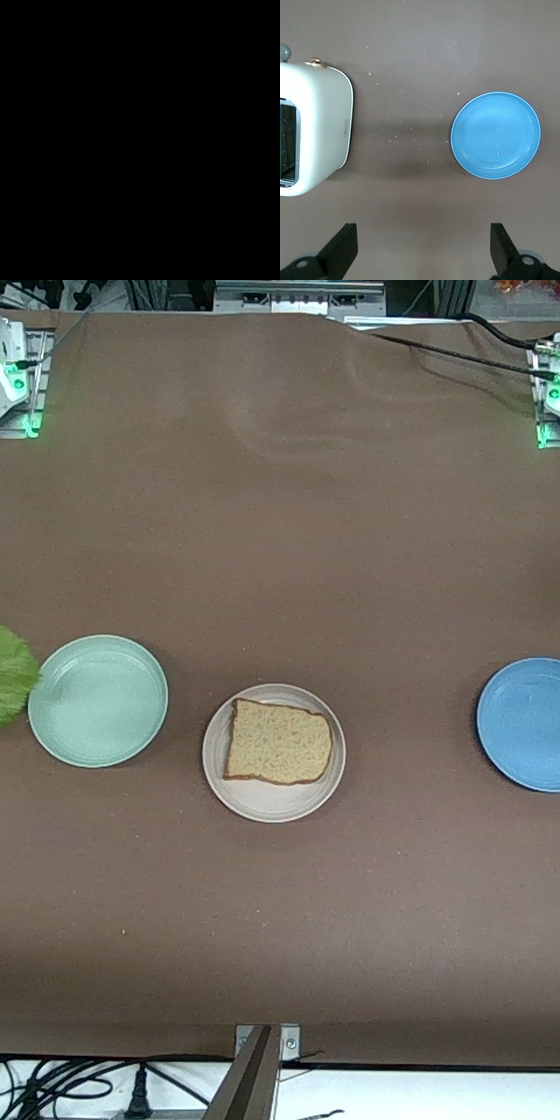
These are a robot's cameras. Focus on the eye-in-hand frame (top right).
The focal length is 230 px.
- What advance is still needed to bring the fingertips level with the toaster at pixel (314, 129)? [inches] Roughly is fine. Spell it out.
- Eight inches
- What advance is still needed to bring the fingertips level with the blue plate at pixel (495, 135)? [inches] Roughly is fine. Spell it out.
- Fourteen inches
- Which way should you move, and how far in each direction, so you point directly at the blue plate at pixel (495, 135)? [inches] Roughly is fine. Spell it out.
- Right: six inches and up: two inches
- Side of the toaster at pixel (314, 129) with respect to the end effector: left or right?
- Left
